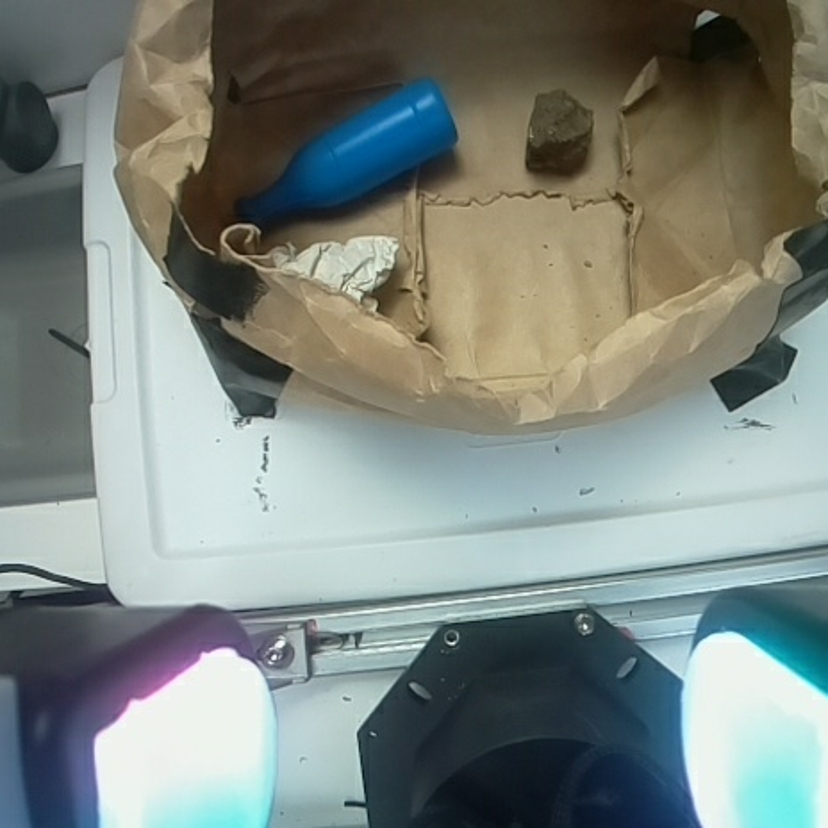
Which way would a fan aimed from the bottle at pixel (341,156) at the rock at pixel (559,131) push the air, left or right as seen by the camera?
right
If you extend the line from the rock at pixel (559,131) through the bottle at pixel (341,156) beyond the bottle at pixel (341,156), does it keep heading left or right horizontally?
left
